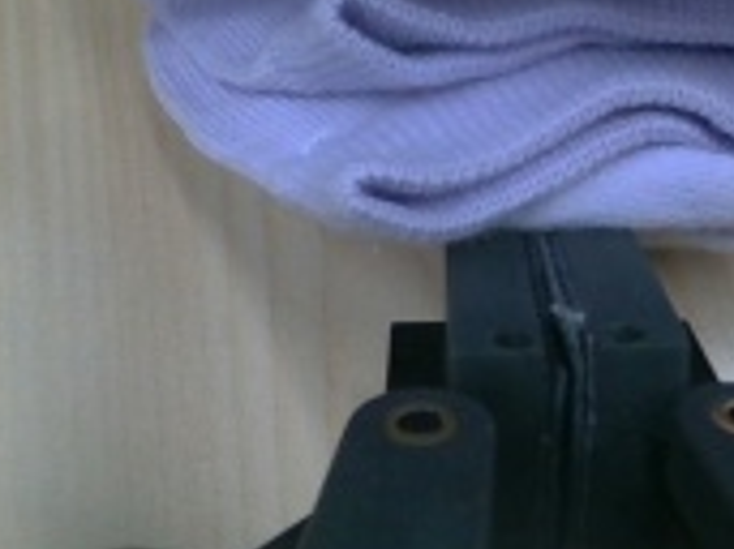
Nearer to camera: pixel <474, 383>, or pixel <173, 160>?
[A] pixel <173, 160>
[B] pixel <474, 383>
B
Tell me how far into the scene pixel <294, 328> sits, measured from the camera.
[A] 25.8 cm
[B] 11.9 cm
B
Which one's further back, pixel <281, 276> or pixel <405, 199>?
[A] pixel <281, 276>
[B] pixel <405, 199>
A
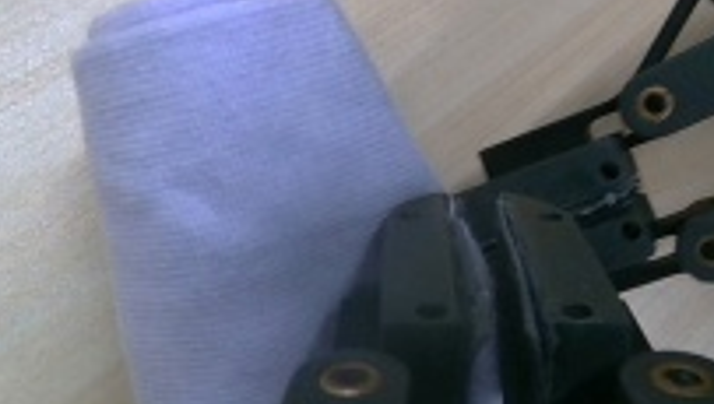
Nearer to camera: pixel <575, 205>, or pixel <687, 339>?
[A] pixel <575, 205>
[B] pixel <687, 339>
A
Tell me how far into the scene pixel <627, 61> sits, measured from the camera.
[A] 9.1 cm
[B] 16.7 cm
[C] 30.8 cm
B
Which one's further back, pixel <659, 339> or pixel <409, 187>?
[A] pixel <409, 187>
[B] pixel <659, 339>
B
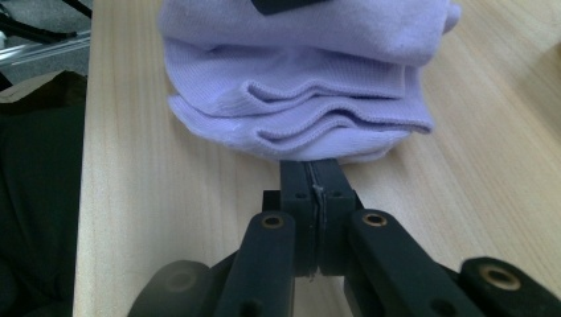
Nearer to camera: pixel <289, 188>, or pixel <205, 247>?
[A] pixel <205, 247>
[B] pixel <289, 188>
B
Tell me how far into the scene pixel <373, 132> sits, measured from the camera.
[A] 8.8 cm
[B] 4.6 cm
A
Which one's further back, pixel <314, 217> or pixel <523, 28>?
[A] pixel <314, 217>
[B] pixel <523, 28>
B
